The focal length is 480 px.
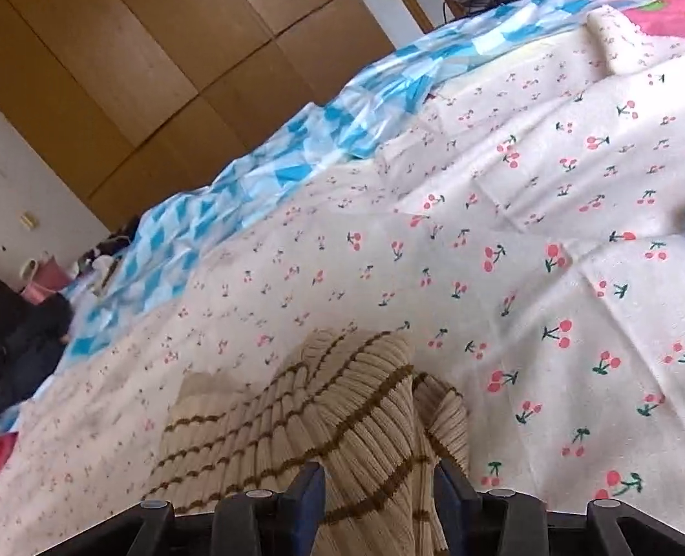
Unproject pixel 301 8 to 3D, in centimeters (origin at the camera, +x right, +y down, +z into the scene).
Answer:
(-20.3, -123.4, 194.8)

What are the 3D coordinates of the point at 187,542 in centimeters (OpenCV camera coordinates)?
(-3.0, 4.8, 7.7)

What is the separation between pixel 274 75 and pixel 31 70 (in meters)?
1.245

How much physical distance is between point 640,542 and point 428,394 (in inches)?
6.76

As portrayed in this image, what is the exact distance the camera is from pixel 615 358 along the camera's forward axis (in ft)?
0.564

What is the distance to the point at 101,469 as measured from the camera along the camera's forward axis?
0.425 meters

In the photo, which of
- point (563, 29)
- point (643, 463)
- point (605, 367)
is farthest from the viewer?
point (563, 29)

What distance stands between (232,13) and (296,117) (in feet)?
3.946

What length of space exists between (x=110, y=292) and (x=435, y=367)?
1.049m

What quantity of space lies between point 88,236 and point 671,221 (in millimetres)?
2469

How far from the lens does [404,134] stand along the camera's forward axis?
546 millimetres

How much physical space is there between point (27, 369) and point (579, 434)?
39.26 inches

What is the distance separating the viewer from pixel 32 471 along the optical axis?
0.541m

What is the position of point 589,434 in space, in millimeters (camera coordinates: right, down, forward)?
(95, 58, 161)

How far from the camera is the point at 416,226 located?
1.088 ft

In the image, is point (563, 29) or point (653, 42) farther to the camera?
point (563, 29)

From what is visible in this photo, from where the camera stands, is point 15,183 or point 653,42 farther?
point 15,183

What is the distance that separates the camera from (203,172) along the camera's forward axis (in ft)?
7.428

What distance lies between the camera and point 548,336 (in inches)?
8.06

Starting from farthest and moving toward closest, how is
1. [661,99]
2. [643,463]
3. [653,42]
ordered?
[653,42]
[661,99]
[643,463]

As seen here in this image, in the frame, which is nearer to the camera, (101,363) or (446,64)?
(446,64)

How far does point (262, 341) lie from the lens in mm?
385

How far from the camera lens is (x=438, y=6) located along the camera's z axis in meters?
3.317
